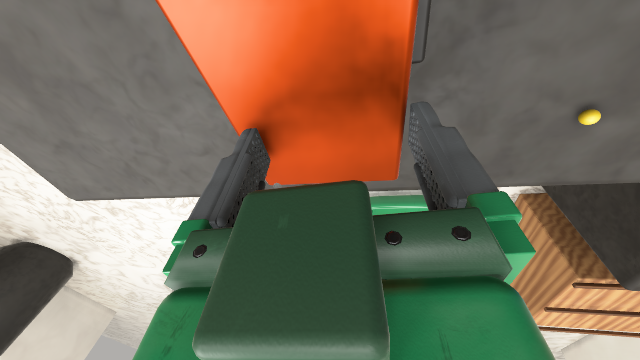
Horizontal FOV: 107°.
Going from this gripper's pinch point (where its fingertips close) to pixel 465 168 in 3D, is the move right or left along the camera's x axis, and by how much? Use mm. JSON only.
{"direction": "right", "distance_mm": 48}

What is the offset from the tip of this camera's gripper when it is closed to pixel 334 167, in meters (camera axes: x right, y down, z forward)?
(0.002, 0.020, 0.024)

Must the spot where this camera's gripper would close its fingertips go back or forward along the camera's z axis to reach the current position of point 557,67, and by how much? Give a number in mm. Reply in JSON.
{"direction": "forward", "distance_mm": 31}

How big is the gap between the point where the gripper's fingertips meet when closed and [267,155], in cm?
4.8

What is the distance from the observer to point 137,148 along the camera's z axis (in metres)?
0.299

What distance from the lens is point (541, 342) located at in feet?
0.151

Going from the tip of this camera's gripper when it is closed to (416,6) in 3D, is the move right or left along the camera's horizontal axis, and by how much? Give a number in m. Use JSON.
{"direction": "right", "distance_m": 0.030}

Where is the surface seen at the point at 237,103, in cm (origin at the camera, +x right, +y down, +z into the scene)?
(-4.8, -4.5, 14.0)

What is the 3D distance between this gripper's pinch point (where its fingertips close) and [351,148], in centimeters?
1.6

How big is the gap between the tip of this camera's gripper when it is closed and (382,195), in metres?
0.899

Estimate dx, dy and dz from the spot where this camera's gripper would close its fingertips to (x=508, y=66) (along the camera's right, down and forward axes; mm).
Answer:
(142, -61, 35)

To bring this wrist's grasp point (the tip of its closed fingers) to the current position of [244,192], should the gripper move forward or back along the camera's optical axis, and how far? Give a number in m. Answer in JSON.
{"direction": "back", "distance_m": 0.029}

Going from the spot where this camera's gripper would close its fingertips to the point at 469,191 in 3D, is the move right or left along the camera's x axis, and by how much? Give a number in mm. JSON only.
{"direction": "right", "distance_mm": 45}

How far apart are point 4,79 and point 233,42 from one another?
331 mm

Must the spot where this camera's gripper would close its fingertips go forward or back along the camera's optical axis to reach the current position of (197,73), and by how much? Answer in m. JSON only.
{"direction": "forward", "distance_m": 0.069}

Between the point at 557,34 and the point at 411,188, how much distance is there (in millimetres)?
177

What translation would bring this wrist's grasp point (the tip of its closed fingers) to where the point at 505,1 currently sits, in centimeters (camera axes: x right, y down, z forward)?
(11.9, -9.3, 0.8)

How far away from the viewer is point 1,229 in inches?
88.12

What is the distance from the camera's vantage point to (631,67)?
18.1 centimetres

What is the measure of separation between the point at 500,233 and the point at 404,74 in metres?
0.083
